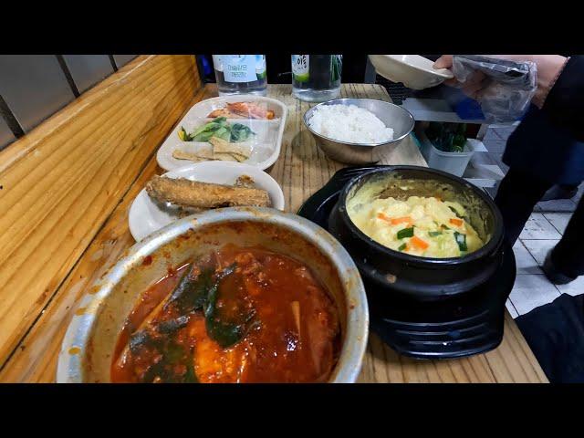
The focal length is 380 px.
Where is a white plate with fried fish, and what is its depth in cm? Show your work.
Position in the image: (200, 193)
Opposite edges: (130, 208), (273, 179)
Apparent span = sqrt((273 - 130)^2 + (208 - 179)^2) = 146 px
Actual span ≈ 15.2 cm
Depth = focal length * actual span / apparent span = 380 * 15.2 / 146 = 39.6 cm
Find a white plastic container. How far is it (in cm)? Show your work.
Position in the image: (258, 126)
Opposite edges: (162, 143), (285, 123)
Apparent span = sqrt((285 - 162)^2 + (143 - 123)^2) = 125 px
Actual span ≈ 17.7 cm
Depth = focal length * actual span / apparent span = 380 * 17.7 / 125 = 53.8 cm
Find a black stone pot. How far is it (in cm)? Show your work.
Position in the image: (418, 266)
Opposite edges: (332, 213), (502, 254)
Apparent span = sqrt((502 - 332)^2 + (254 - 213)^2) = 175 px
Actual span ≈ 13.8 cm
Depth = focal length * actual span / apparent span = 380 * 13.8 / 175 = 30.0 cm
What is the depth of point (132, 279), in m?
0.276
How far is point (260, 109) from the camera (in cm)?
60.4
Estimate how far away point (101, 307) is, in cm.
25.1
